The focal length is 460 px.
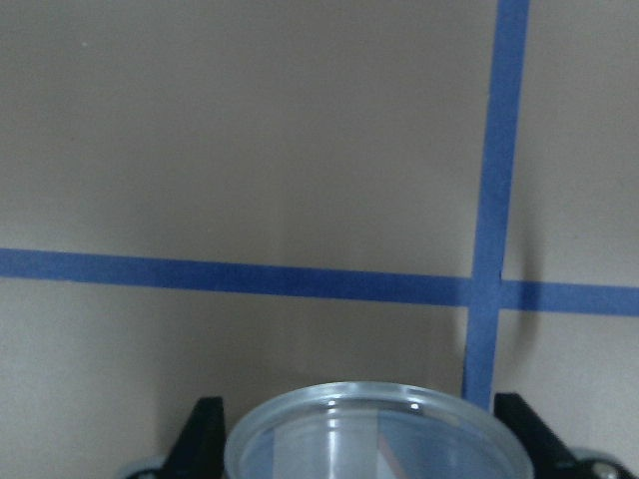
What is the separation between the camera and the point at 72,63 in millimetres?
162

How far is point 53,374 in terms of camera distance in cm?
16.9

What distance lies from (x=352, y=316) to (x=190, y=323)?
0.195 ft

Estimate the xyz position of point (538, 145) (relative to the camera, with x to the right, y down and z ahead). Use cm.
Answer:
(7.6, -3.4, 16.2)

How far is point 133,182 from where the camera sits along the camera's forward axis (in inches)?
6.53

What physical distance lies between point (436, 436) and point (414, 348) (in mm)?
30

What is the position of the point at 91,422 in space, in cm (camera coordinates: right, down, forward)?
(-8.5, 6.7, 17.0)

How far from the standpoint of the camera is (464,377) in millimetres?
170

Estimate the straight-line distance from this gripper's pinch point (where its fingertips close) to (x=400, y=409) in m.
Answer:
0.016

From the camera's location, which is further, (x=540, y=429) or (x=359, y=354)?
(x=359, y=354)

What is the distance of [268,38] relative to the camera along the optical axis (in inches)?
6.32

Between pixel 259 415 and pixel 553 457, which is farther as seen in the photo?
pixel 259 415

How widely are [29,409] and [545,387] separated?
0.190 meters

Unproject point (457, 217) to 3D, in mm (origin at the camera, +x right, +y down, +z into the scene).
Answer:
(49, -9, 165)

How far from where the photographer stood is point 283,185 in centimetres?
16.5

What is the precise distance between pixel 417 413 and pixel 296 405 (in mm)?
43

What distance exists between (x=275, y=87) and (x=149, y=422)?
0.426ft

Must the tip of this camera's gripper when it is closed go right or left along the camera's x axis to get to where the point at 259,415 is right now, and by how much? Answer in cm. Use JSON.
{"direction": "left", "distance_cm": 3.3}

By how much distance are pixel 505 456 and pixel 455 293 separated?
0.054 metres

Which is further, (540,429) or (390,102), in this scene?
(390,102)

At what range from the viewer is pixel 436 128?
16.3cm

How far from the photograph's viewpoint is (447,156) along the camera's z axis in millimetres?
164

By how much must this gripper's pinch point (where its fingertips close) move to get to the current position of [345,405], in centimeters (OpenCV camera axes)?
(-0.3, 0.0, 0.2)

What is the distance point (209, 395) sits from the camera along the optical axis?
0.171m
